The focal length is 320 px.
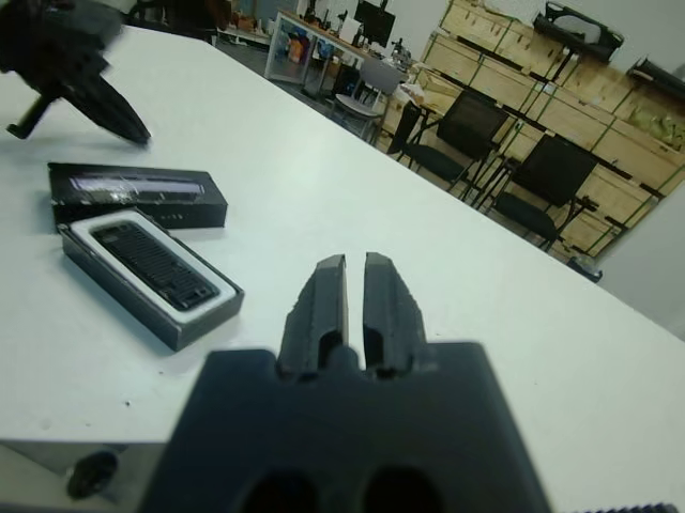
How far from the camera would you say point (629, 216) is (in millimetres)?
2139

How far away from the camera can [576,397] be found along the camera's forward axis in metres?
0.295

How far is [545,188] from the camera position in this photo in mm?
2148

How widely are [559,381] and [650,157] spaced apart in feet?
8.595

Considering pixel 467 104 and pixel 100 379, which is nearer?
pixel 100 379

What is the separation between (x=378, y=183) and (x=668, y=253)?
7.696ft

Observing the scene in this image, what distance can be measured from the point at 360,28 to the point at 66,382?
3.816 m

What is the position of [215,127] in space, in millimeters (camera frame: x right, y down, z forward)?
(-184, -196, 424)

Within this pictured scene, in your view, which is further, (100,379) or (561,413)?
(561,413)

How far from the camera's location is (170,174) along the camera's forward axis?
0.265 meters

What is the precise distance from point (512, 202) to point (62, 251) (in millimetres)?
2299

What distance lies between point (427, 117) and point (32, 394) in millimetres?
2571

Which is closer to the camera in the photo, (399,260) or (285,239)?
(285,239)

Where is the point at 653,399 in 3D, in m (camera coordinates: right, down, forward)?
(0.337, 0.141, 0.348)

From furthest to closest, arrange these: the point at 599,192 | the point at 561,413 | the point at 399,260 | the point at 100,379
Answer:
1. the point at 599,192
2. the point at 399,260
3. the point at 561,413
4. the point at 100,379

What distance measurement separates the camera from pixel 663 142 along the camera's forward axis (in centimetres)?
199.6

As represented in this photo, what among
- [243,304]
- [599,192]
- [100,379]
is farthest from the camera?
[599,192]

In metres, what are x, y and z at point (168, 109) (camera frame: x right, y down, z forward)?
(-0.239, -0.214, 0.409)

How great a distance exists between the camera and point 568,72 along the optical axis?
7.280 feet

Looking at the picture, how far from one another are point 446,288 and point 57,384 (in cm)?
31.9

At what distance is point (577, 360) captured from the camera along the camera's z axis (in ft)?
1.126

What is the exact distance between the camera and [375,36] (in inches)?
127.71

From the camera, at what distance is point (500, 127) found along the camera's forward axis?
7.455ft
